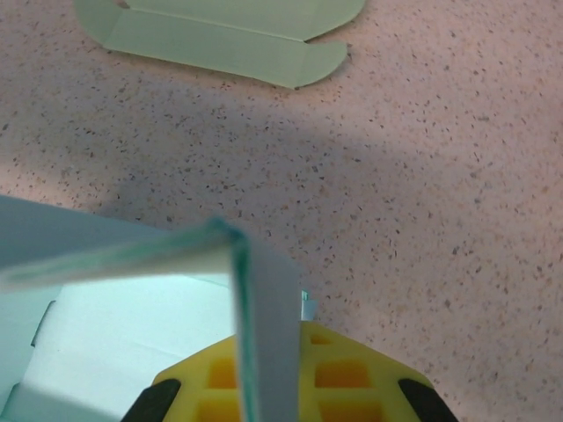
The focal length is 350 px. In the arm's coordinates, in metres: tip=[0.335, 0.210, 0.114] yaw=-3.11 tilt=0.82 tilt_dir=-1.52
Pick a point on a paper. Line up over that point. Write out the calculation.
Paper: at (252, 39)
Going straight down, the gripper lands at: (293, 344)
Offset right in the picture: about -0.024 m
Offset up in the picture: about 0.208 m
Picture right, in the arm's axes = (cos(yaw), sin(yaw)) = (cos(-3.11), sin(-3.11)) = (-1.000, -0.032)
Picture up, in the arm's axes = (-sin(yaw), cos(yaw)) = (0.032, -1.000)
Move = offset right * picture right + offset up * picture up = -0.024 * (-1.000, -0.032) + 0.208 * (0.032, -1.000) = (0.031, -0.207) m
Goal = tip + move = (0.335, 0.210) + (0.031, -0.207) = (0.366, 0.003) m
Length of the move = sqrt(0.031^2 + (-0.207)^2) = 0.209 m
Already lined up (within 0.02 m)? 0.209 >= 0.02, so no
